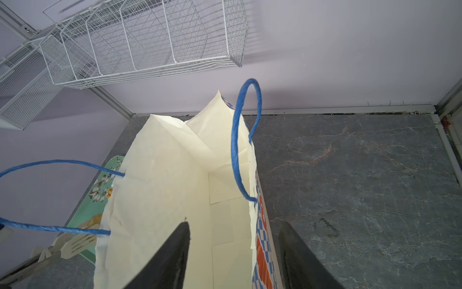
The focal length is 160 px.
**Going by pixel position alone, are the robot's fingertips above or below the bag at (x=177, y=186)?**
Below

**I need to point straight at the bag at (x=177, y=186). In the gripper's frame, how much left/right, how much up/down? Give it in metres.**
Left 0.117 m; down 0.151 m

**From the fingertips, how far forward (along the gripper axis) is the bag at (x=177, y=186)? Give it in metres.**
~0.206 m

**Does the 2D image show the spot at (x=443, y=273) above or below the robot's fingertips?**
Below

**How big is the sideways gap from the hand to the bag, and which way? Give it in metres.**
Left 0.117 m

